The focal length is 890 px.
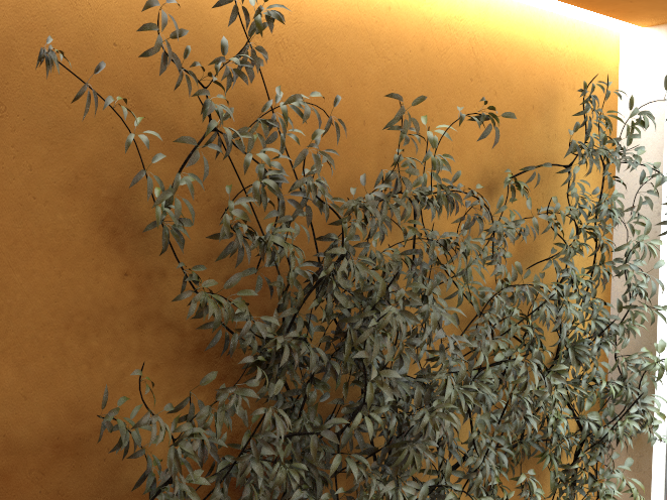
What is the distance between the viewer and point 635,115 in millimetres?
4034

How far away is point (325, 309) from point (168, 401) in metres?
0.61

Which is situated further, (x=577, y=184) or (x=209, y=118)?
(x=577, y=184)

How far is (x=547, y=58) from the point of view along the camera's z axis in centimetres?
417

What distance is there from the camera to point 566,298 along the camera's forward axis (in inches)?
152

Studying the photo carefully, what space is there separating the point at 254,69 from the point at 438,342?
139 centimetres

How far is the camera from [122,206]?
281 centimetres

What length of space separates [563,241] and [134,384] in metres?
1.97

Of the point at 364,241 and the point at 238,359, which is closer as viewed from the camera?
the point at 238,359

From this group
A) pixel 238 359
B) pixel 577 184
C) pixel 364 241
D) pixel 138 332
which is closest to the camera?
pixel 138 332

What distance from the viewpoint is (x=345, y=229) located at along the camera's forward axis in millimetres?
2907

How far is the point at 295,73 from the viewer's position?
10.6ft

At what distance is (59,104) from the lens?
2.66 meters

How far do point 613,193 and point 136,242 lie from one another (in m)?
2.35

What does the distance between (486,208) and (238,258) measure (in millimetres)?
1143

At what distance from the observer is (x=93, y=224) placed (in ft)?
9.01

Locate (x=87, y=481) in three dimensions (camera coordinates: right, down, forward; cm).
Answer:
(-77, 72, 275)

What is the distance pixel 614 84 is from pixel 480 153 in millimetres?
1049

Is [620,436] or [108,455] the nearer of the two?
[108,455]

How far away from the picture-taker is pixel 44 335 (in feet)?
8.69

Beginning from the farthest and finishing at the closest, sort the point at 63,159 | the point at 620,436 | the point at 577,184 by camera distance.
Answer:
the point at 577,184 > the point at 620,436 > the point at 63,159

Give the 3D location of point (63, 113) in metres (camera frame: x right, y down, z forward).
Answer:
(-0.82, -0.42, 2.67)

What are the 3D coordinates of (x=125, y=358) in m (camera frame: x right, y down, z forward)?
(-0.67, 0.35, 2.83)
